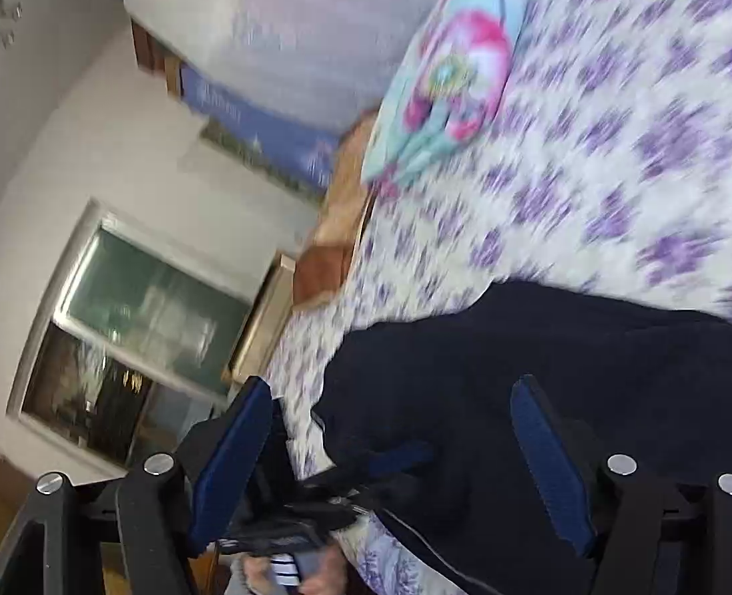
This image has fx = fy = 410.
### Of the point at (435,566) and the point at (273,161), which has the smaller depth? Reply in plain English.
The point at (435,566) is in front.

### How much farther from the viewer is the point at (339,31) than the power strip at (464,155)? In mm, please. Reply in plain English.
I can't see the power strip here.

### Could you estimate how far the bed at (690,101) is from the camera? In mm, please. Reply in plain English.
199mm, roughly.

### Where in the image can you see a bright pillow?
(450,69)

